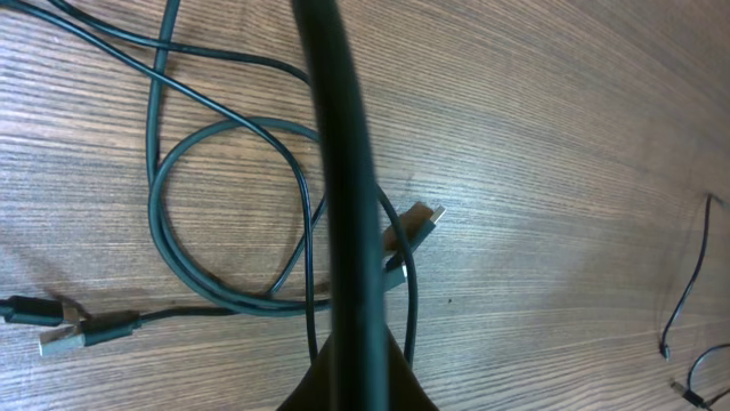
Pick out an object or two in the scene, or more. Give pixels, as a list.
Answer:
- looped cable (195, 171)

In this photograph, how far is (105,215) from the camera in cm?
15.1

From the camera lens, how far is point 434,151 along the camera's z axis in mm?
228

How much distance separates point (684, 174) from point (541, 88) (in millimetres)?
263

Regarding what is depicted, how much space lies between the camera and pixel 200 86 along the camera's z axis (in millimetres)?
161

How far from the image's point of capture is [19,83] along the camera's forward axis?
5.22 inches

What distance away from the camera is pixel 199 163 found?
16.5 cm

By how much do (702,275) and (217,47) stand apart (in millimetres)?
596

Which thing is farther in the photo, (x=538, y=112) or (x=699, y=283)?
(x=699, y=283)

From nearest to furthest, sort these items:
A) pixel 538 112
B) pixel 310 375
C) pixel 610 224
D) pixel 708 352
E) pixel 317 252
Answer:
1. pixel 310 375
2. pixel 317 252
3. pixel 538 112
4. pixel 610 224
5. pixel 708 352

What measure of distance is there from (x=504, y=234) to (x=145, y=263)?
0.226 m

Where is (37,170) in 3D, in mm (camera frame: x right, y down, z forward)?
(-124, -14, 138)

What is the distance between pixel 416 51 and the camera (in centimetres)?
21.2

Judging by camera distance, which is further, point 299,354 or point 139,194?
point 299,354

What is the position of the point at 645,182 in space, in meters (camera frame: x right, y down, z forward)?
(0.274, -0.024, 0.360)

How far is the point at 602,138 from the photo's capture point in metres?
0.315

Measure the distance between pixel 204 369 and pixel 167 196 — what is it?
0.086 m

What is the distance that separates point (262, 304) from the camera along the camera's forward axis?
0.186 meters
